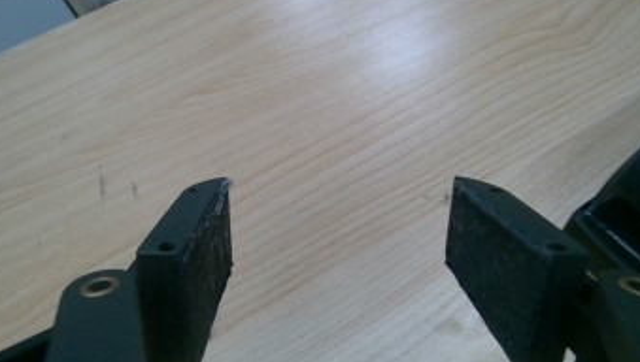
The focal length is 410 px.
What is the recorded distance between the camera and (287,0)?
0.36m

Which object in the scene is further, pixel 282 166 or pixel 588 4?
pixel 588 4

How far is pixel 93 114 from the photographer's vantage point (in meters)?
0.31

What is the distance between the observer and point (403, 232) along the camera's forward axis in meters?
0.20

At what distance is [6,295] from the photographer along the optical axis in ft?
0.71

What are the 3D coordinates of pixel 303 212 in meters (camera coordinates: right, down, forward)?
(-0.009, 0.016, 0.215)

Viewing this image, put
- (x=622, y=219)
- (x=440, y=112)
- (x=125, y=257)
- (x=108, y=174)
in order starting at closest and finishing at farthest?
(x=622, y=219), (x=125, y=257), (x=440, y=112), (x=108, y=174)

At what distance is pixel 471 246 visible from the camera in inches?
3.69

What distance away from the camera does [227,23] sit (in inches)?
14.06

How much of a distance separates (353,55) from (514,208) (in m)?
0.23

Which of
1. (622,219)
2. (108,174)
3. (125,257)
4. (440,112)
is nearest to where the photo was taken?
(622,219)

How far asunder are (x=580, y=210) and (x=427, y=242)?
0.06 meters

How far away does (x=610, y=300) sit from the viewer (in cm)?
6.2

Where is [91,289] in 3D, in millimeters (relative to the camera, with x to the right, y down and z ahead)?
(-38, 18, 66)

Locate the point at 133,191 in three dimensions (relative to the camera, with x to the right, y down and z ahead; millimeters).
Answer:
(-117, 6, 249)

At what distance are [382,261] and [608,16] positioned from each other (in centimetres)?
22.1

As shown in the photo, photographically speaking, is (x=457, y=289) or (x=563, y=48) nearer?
(x=457, y=289)

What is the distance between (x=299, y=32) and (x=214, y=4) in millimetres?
115

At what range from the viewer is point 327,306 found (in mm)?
181

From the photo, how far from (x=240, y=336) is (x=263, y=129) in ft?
0.43

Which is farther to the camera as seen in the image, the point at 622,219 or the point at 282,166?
the point at 282,166

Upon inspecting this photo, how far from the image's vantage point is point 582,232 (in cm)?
16.7

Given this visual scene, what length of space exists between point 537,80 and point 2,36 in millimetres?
1412
